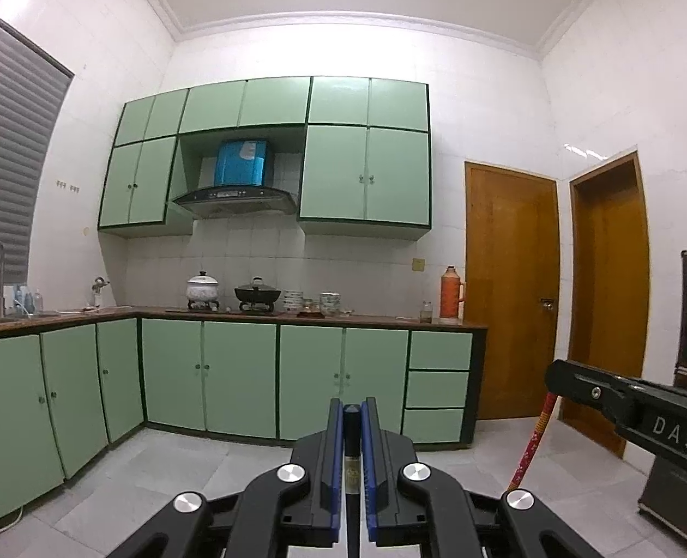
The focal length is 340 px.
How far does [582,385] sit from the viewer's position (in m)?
0.129

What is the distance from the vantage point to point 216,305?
2.113 m

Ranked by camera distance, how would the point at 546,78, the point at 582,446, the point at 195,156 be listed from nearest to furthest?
the point at 582,446, the point at 195,156, the point at 546,78

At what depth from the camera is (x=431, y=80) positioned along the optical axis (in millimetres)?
2437

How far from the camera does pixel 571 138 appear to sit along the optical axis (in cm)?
224.6

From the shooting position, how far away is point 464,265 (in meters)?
2.368

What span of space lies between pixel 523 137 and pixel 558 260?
1106mm

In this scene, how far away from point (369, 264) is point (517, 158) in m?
1.577

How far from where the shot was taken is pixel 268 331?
181.9 centimetres

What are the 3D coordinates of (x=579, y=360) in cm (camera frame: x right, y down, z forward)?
(190.7, 59.8, 215.0)

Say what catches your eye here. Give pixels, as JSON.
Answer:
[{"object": "black chopstick", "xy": [351, 522]}]

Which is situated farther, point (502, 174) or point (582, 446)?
point (502, 174)

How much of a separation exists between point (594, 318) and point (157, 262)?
3.512 metres

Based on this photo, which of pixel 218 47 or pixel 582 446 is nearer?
pixel 582 446

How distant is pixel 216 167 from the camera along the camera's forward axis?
2129 mm

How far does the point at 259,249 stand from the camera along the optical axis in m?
2.378

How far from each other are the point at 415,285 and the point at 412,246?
285mm

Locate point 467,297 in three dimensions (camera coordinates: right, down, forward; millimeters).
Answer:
(917, 121, 2357)
